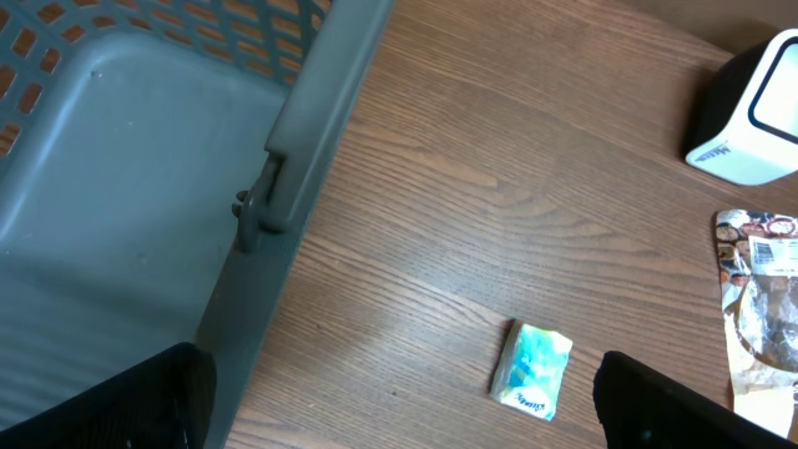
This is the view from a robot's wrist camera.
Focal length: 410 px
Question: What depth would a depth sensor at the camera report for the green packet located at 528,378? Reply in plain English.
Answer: The green packet located at 528,378 has a depth from the camera of 34.9 cm.

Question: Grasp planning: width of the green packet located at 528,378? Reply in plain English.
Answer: Width-wise, the green packet located at 528,378 comes in at 5.3 cm.

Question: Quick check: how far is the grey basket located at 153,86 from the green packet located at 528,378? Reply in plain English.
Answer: The distance separating the grey basket located at 153,86 and the green packet located at 528,378 is roughly 43.3 cm.

